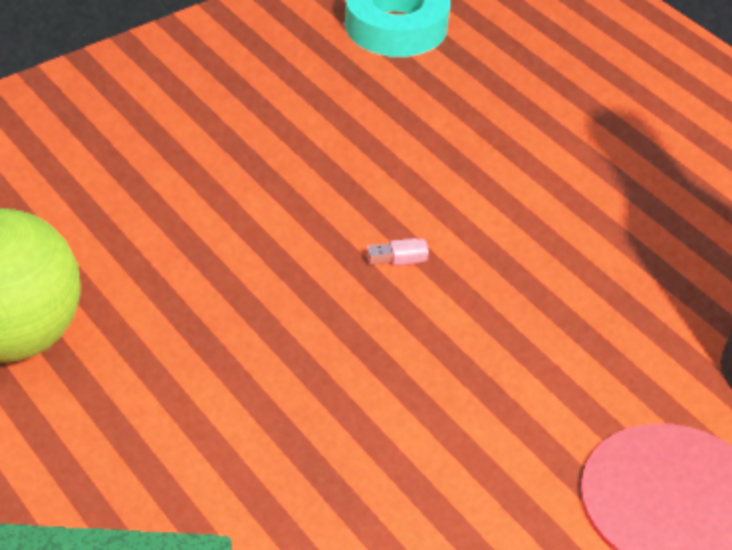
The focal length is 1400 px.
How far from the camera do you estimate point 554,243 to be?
76.6 cm

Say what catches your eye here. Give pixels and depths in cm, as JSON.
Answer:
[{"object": "plug", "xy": [399, 253], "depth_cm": 73.9}, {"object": "coaster", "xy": [677, 501], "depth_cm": 64.1}]

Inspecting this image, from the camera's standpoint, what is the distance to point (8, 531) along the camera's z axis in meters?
0.570

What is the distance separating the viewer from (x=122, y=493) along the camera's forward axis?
0.629 metres

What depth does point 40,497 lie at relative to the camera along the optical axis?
0.624 meters

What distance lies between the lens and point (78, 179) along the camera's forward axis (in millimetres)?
782

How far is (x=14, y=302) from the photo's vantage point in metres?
0.637

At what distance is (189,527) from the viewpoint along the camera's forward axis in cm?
61.8
